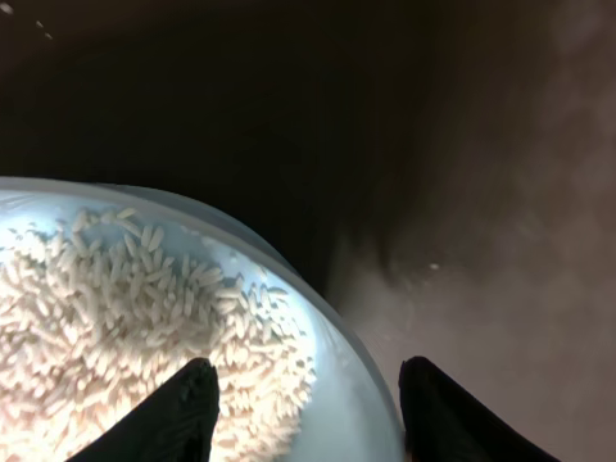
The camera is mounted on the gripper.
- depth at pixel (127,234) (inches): 3.7
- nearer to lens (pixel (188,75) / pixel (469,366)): pixel (188,75)
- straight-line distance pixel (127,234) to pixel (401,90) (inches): 2.9
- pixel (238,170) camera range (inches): 4.1
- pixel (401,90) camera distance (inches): 4.0
